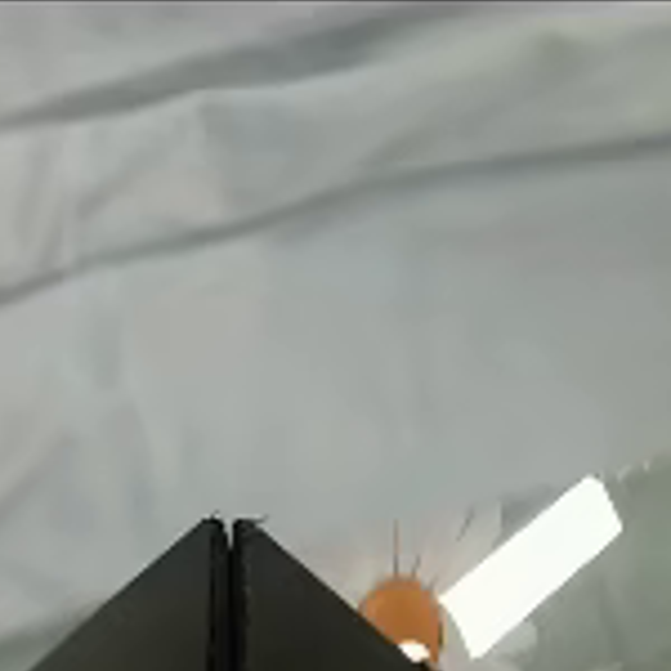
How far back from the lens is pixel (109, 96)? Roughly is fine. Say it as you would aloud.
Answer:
three hundred fourteen millimetres
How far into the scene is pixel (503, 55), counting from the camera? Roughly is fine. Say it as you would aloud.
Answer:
four hundred eleven millimetres
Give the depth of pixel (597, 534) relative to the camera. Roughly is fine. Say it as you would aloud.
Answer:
four hundred sixteen millimetres
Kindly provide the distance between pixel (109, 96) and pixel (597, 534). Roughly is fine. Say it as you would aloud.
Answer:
two hundred forty-three millimetres
